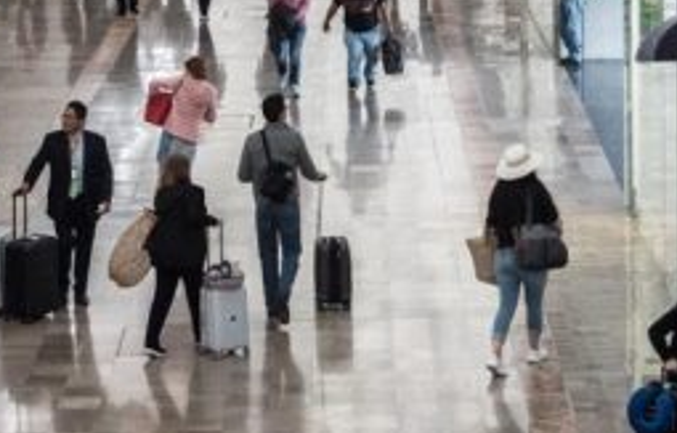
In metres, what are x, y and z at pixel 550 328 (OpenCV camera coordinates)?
(1.35, 0.71, 21.17)

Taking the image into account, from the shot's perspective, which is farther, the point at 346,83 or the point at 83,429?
the point at 346,83

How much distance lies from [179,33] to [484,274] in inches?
672

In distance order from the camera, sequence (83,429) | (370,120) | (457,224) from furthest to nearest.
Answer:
1. (370,120)
2. (457,224)
3. (83,429)

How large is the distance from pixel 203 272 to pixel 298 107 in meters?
10.5

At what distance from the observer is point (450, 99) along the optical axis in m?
31.3

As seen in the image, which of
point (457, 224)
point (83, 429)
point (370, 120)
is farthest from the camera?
point (370, 120)

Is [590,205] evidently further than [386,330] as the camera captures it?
Yes

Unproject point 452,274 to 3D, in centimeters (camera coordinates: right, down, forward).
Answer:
(79, 40, 2296)

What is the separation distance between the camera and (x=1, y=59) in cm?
3462

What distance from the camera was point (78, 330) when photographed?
21.4 m

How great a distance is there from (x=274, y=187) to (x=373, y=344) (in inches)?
47.6

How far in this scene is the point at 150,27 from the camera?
3718cm

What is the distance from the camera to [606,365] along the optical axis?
66.0 ft

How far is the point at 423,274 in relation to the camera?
22998mm

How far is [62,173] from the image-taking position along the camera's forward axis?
2177 cm

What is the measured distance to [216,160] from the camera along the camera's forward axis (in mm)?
27856

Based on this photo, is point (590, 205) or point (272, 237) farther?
point (590, 205)

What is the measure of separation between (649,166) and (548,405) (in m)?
4.30

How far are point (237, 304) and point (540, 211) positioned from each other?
6.77 feet

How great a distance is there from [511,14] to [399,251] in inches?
560

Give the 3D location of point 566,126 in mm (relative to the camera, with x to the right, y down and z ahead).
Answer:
(2026, -803, 29494)

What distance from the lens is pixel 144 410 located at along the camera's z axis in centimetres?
1909
